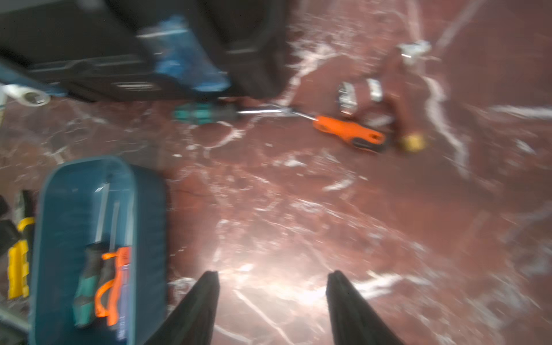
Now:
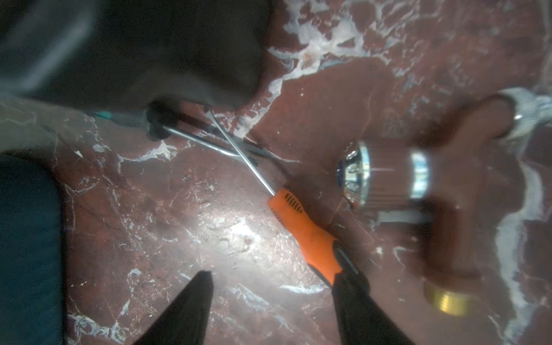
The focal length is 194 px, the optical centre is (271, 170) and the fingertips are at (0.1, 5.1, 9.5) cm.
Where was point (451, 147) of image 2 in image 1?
[385, 75]
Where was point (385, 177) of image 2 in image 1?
[360, 91]
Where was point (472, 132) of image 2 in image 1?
[391, 66]
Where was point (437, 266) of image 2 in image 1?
[401, 130]
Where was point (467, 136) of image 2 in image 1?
[390, 68]
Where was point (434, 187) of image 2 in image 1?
[385, 93]
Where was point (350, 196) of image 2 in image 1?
[347, 111]
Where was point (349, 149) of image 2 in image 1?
[341, 89]
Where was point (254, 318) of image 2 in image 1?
[314, 220]
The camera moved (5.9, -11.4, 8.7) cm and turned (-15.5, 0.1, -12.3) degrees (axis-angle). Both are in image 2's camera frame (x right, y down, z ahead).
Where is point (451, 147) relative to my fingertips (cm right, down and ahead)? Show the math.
Same point in image 1: (385, 75)
Lens distortion: small, but non-square pixels can throw off triangulation
Depth: about 9.7 cm
Right of the camera = (x - centre x) * depth / focal length = (451 - 271) * 9.7 / 194 = 9.0 cm
Down from the camera = (y - centre y) * depth / focal length = (147 - 170) * 9.7 / 194 = -1.1 cm
From the fingertips = (right, down, depth) - fingertips = (9.0, -1.1, 9.7) - (0.1, 5.1, 9.5) = (8.9, -6.2, 0.2) cm
Is that point where the fingertips would close? no
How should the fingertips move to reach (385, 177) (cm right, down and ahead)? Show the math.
Same point in image 1: (360, 91)
Lens distortion: small, but non-square pixels can throw off triangulation
Depth: about 9.2 cm
Right of the camera = (x - centre x) * depth / focal length = (385 - 271) * 9.2 / 194 = 5.4 cm
Down from the camera = (y - centre y) * depth / focal length = (177 - 170) * 9.2 / 194 = 0.3 cm
From the fingertips = (right, down, depth) - fingertips = (5.4, 0.3, 9.2) - (0.1, 5.1, 9.5) = (5.3, -4.8, -0.3) cm
Is that point where the fingertips would close? no
